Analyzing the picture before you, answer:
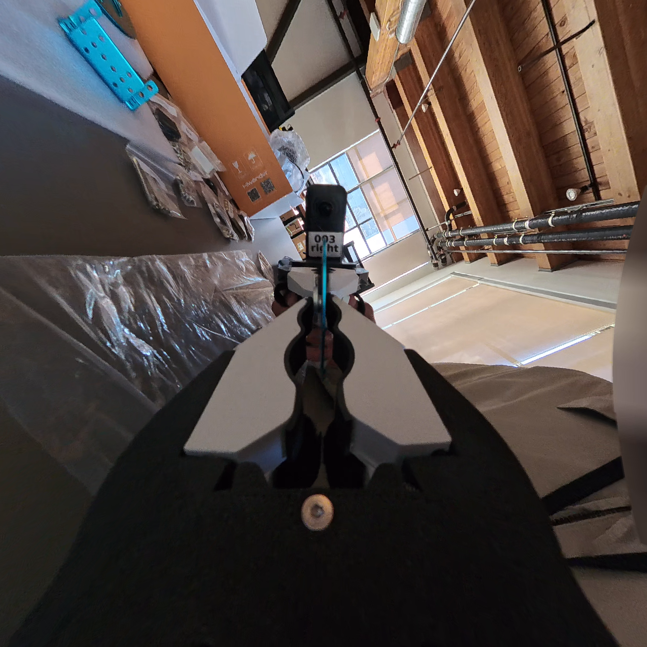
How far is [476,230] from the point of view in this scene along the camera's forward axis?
427.5 cm

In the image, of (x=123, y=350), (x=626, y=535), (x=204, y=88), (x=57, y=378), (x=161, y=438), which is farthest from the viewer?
(x=204, y=88)

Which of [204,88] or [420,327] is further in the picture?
[420,327]

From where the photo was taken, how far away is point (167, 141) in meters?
0.275

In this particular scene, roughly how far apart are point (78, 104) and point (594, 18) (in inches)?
131.95

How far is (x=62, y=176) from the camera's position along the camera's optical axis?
0.460ft

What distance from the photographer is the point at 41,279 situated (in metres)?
0.105

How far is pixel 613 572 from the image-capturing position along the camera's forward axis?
0.568 feet

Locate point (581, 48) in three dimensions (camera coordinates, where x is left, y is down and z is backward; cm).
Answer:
(-197.3, -210.0, -207.4)

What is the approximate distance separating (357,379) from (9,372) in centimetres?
11.0

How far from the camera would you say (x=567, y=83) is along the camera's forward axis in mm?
2499

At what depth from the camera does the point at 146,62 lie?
0.948 feet

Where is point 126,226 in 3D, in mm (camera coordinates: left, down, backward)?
(122, -59, -167)

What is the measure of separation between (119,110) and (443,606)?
1.077 ft

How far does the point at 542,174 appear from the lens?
3.227m

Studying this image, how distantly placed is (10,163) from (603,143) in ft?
11.516

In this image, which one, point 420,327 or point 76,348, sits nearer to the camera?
point 76,348

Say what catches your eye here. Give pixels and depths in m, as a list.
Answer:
- orange box (203, 98): 0.359 m
- dark table (63, 182): 0.139 m
